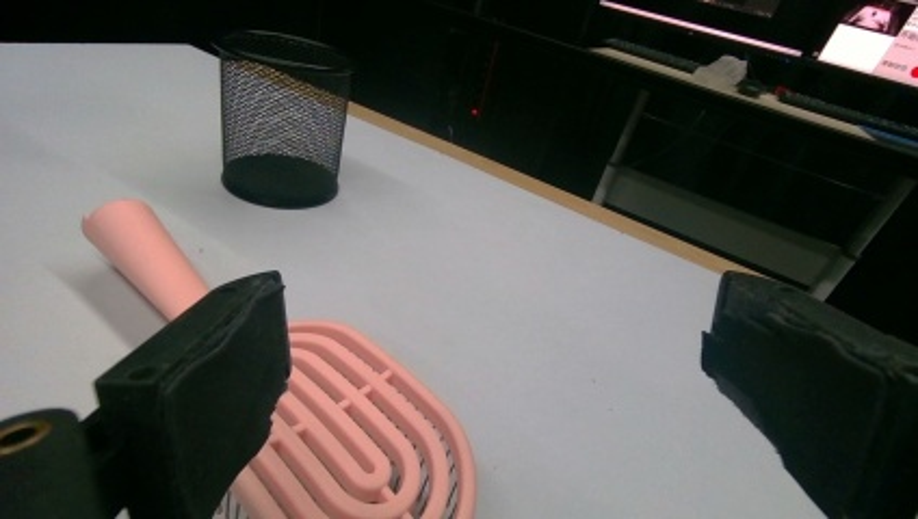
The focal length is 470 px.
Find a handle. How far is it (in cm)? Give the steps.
Pixel: (126, 232)
Edge pixels: (125, 276), (167, 233)
Apparent span = √((167 − 125)² + (276 − 233)²) = 60 px
Physical span ≈ 2.6 cm
Depth = focal length × physical span ÷ apparent span = 470 × 2.6 ÷ 60 = 20.4 cm
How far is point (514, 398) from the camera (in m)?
0.23
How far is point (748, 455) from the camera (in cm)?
22.9
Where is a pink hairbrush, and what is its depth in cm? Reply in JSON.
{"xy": [364, 457], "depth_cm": 14.6}
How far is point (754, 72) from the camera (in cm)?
138.9
